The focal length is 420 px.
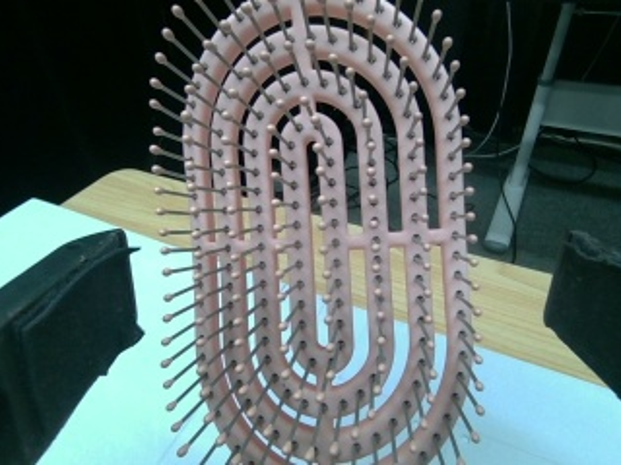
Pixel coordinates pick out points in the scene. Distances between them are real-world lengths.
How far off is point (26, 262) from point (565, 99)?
1.47 metres

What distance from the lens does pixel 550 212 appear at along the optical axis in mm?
1457

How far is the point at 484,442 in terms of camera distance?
19.9cm

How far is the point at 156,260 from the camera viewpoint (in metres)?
0.31

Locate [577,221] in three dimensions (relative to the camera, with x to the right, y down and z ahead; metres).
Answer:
(0.887, -0.035, 1.410)

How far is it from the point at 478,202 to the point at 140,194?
4.328ft

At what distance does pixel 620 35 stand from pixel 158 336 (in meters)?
1.49

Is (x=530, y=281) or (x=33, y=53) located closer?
(x=530, y=281)

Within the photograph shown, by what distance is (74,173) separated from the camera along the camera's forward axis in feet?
4.09

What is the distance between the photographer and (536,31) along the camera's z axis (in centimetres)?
125.0

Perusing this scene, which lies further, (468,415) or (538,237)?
(538,237)

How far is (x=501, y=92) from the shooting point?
1387mm

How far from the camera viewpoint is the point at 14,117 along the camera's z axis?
1.04 meters

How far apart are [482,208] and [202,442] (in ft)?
4.71

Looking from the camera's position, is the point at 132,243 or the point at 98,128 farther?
the point at 98,128

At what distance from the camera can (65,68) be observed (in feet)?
3.71

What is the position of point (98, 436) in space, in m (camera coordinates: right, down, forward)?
(-0.108, 0.104, 0.211)

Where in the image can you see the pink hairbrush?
(321, 241)
